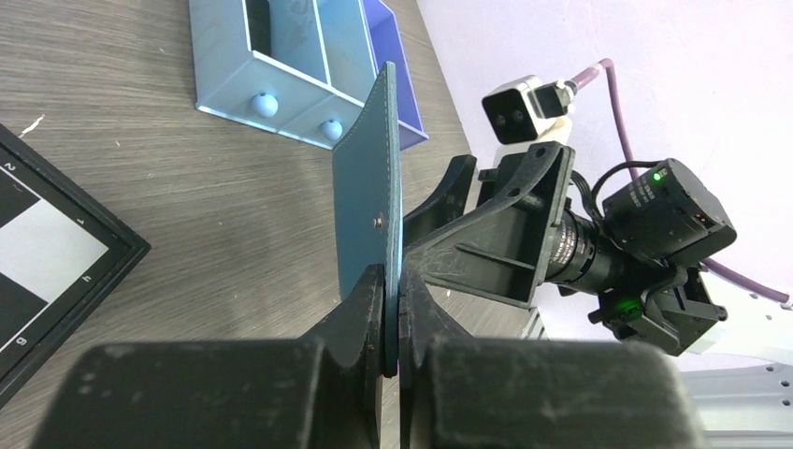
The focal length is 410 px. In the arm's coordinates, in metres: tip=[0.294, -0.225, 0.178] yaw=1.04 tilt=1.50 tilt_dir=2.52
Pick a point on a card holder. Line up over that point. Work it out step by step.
Card holder: pixel (367, 197)
Spot straight below the gripper: (167, 351)
Gap right in the image ≈ -0.019 m (measured in the arm's xy plane; from this camera angle, the point appears right of the landing spot)
Gap up in the image ≈ 0.022 m
Image right, in the arm's axes = (cos(yaw), sin(yaw)) = (cos(1.04), sin(1.04)) = (0.506, 0.862)
Image up, in the arm's axes = (-sin(yaw), cos(yaw)) = (-0.862, 0.506)
Move = gap right × image right + gap up × image up = -0.019 × (0.506, 0.862) + 0.022 × (-0.862, 0.506) = (-0.029, -0.005) m
Goal = tip + move = (0.294, -0.225) + (-0.029, -0.005) = (0.265, -0.230) m
Distance to move = √((-0.029)² + (-0.005)²) = 0.029 m
Lined up already (within 0.02 m)? 0.029 ≥ 0.02, so no
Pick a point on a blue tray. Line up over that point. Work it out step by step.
Blue tray: pixel (281, 84)
Spot straight below the gripper: (167, 351)
Gap right in the image ≈ -0.008 m (measured in the arm's xy plane; from this camera angle, the point appears right of the landing spot)
Gap up in the image ≈ 0.180 m
Image right, in the arm's axes = (cos(yaw), sin(yaw)) = (cos(1.04), sin(1.04)) = (0.506, 0.862)
Image up, in the arm's axes = (-sin(yaw), cos(yaw)) = (-0.862, 0.506)
Move = gap right × image right + gap up × image up = -0.008 × (0.506, 0.862) + 0.180 × (-0.862, 0.506) = (-0.159, 0.084) m
Goal = tip + move = (0.294, -0.225) + (-0.159, 0.084) = (0.135, -0.141) m
Distance to move = √((-0.159)² + 0.084²) = 0.180 m
Lined up already (within 0.02 m)? 0.180 ≥ 0.02, so no
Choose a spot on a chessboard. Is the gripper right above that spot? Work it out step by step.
Chessboard: pixel (47, 253)
Spot straight below the gripper: (167, 351)
Gap right in the image ≈ -0.076 m
Gap up in the image ≈ 0.024 m
Image right, in the arm's axes = (cos(yaw), sin(yaw)) = (cos(1.04), sin(1.04)) = (0.506, 0.862)
Image up, in the arm's axes = (-sin(yaw), cos(yaw)) = (-0.862, 0.506)
Move = gap right × image right + gap up × image up = -0.076 × (0.506, 0.862) + 0.024 × (-0.862, 0.506) = (-0.059, -0.053) m
Goal = tip + move = (0.294, -0.225) + (-0.059, -0.053) = (0.235, -0.278) m
Distance to move = √((-0.059)² + (-0.053)²) = 0.079 m
Lined up (within 0.02 m)? 0.079 ≥ 0.02, so no
